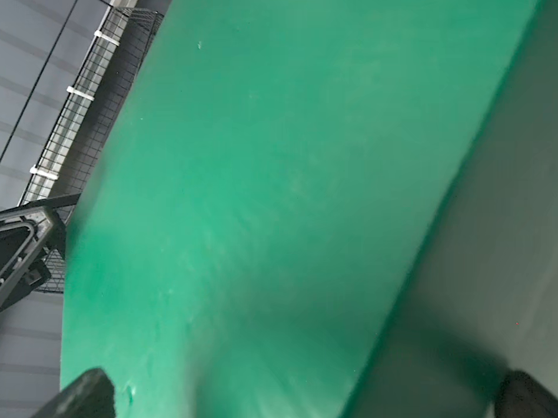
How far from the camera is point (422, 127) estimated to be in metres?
0.070

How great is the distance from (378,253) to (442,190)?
0.016 metres

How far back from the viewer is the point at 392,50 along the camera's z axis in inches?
3.09

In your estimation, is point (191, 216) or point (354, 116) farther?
point (191, 216)

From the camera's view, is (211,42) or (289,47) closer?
(289,47)

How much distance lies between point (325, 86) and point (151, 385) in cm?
9.5

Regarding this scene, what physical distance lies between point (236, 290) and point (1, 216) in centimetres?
25.4

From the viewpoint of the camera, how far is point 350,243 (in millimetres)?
78

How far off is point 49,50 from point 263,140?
24.32 inches

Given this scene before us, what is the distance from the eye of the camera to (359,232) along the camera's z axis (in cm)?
7.7

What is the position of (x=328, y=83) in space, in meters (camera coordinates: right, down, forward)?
(0.012, -0.029, 0.093)

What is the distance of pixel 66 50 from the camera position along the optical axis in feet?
1.979

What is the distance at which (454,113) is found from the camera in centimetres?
6.6

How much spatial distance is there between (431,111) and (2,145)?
0.683m

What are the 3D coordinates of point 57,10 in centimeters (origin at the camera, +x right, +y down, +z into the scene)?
(-32.1, -27.4, 58.4)

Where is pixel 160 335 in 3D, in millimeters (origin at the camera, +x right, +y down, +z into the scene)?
(-36, 36, 130)

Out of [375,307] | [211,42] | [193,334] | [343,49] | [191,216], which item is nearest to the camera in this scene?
[375,307]

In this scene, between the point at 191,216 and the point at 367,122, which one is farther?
the point at 191,216

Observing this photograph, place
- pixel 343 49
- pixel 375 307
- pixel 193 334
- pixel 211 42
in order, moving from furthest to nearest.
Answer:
pixel 211 42, pixel 193 334, pixel 343 49, pixel 375 307

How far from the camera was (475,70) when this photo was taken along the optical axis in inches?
2.51

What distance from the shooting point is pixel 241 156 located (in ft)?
0.391

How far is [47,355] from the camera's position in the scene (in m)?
0.714

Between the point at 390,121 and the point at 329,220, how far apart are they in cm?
2.3
